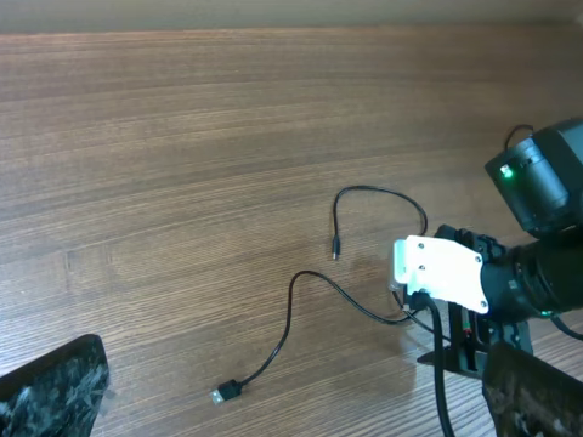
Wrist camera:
how far ahead of the gripper tips is the small plug located at 228,390 along its axis
(in cm) Just the number.
Answer: 17.6
The small plug located at 228,390 — how much sideways and how much up or down to line up? (in cm)
Answer: left 6.4; down 21.8
